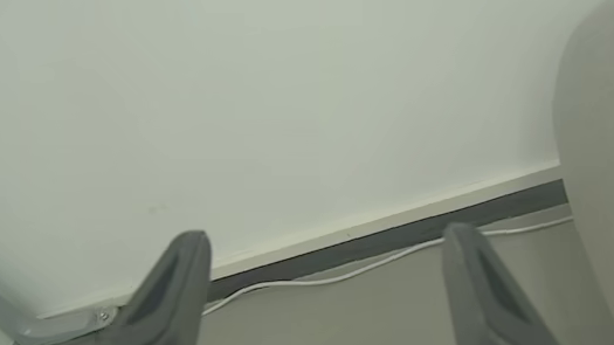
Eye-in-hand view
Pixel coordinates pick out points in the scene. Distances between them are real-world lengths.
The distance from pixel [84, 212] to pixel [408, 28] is 0.565 m.
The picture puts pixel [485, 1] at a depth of 0.653 m.
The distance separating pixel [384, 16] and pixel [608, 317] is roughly 0.428 m.
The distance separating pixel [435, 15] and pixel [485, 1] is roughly 0.057 m.
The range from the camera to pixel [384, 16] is 0.674 m.
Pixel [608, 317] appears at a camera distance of 0.638 m.
